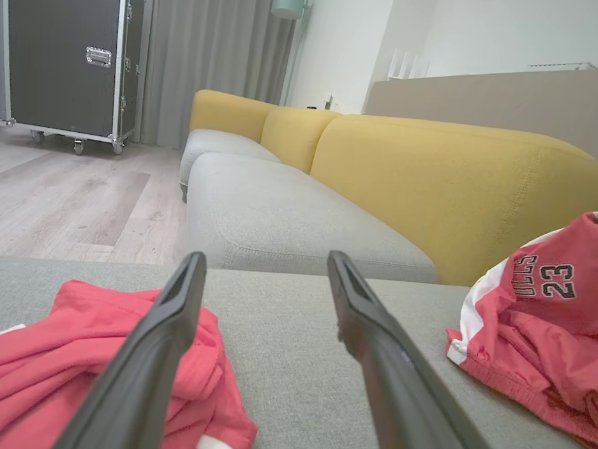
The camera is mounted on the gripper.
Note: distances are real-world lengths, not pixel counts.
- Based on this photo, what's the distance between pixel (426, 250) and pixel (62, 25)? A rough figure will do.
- ~243 cm
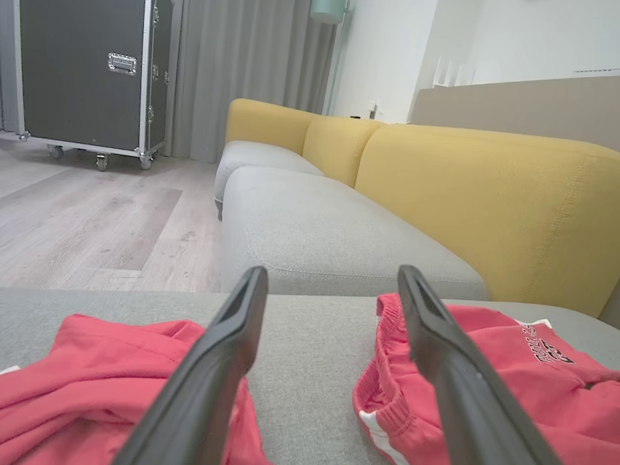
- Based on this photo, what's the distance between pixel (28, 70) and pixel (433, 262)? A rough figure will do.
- ~248 cm
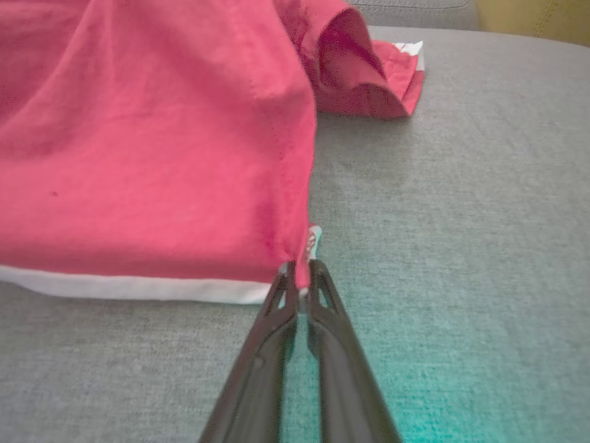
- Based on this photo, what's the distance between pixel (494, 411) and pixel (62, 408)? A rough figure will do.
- ~14 cm
